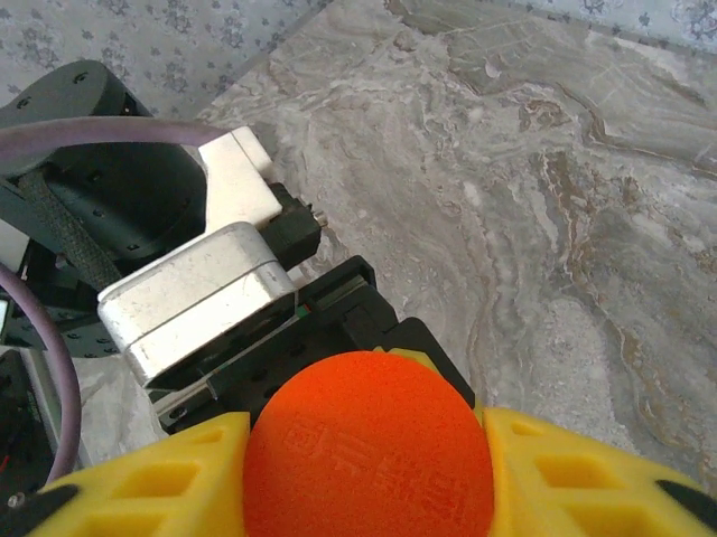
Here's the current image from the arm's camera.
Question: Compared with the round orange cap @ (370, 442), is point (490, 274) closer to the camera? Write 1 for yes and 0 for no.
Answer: 0

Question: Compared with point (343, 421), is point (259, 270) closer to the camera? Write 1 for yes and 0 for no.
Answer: 0

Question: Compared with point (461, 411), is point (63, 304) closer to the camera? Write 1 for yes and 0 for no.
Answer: 0

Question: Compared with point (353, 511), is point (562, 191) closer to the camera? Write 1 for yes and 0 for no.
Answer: 0

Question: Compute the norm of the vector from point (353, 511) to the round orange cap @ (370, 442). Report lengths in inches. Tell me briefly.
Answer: That's roughly 0.5 inches.

